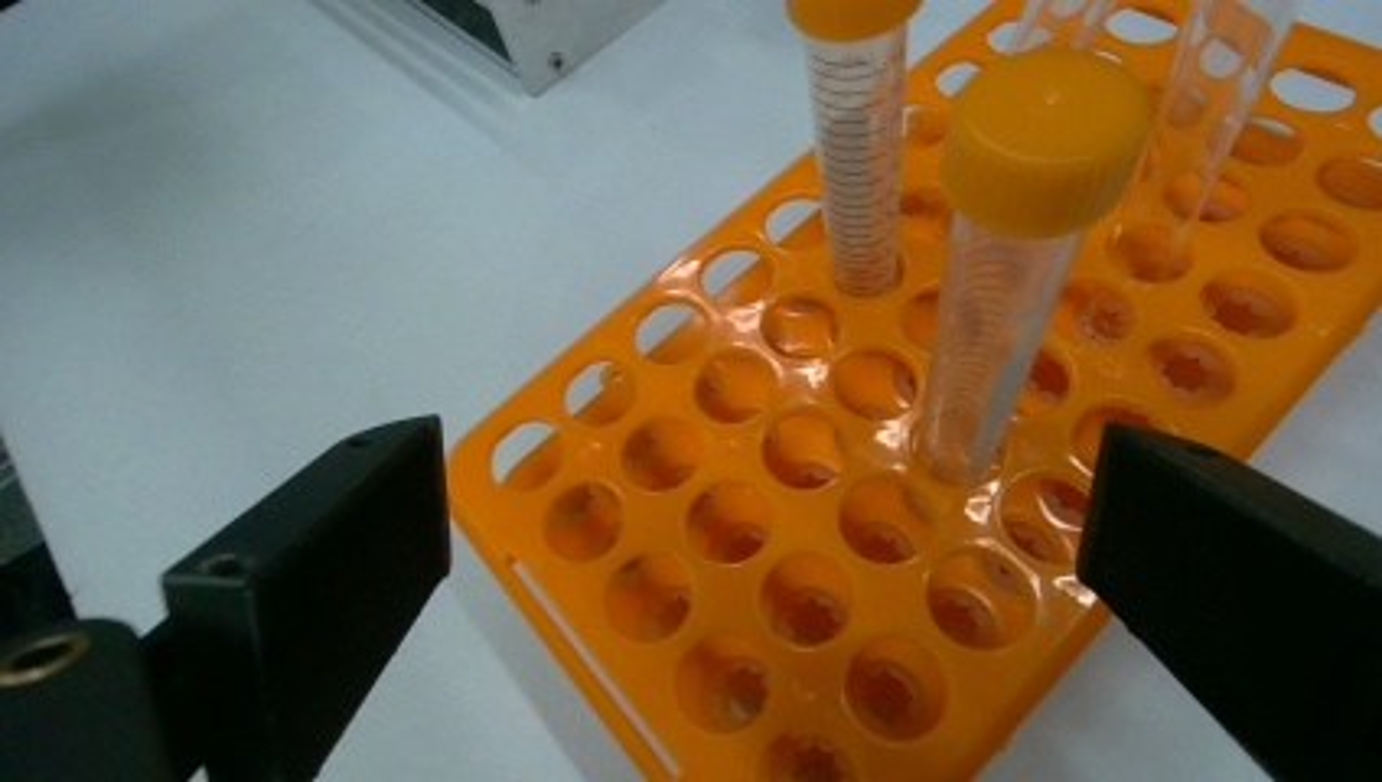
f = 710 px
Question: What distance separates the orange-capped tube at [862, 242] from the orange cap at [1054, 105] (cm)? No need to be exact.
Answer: 7 centimeters.

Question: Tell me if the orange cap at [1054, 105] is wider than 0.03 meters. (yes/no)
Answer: No.

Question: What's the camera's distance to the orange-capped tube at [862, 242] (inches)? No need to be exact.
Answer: 6 inches.

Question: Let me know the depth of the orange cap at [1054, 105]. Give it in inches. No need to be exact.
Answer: 3 inches.

